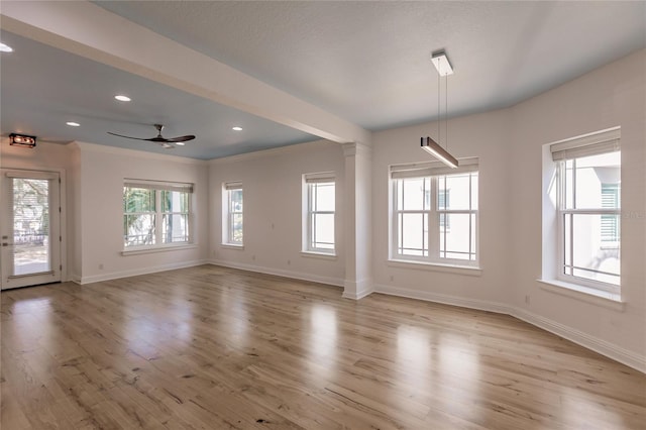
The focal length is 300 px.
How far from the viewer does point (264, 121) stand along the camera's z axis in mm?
4586

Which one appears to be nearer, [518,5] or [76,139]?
[518,5]

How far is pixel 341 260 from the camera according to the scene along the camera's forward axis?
580 centimetres

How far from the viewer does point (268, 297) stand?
501 centimetres

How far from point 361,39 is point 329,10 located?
17.7 inches

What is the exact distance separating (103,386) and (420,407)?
2.51m

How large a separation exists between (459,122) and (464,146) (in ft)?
1.23

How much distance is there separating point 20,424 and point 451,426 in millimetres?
2869

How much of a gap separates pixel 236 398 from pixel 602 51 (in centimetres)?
426

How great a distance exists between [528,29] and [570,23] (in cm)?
28

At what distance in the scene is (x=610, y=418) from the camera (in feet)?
6.76

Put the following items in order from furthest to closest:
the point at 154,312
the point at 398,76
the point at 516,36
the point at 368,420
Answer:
the point at 154,312, the point at 398,76, the point at 516,36, the point at 368,420

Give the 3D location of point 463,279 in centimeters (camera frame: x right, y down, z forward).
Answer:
(209, 95, 448)

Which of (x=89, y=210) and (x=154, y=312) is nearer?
(x=154, y=312)

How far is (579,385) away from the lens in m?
2.45

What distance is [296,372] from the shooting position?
2.66 m

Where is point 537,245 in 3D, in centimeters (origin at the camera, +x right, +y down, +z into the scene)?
(267, 38, 375)

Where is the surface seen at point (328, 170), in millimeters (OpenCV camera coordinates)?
(109, -883, 5926)

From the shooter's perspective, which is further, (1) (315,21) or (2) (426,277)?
(2) (426,277)

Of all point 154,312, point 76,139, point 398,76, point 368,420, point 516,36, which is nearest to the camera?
point 368,420

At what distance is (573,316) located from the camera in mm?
3285

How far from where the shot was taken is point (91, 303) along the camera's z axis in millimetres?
4684

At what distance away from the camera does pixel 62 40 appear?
1929 millimetres
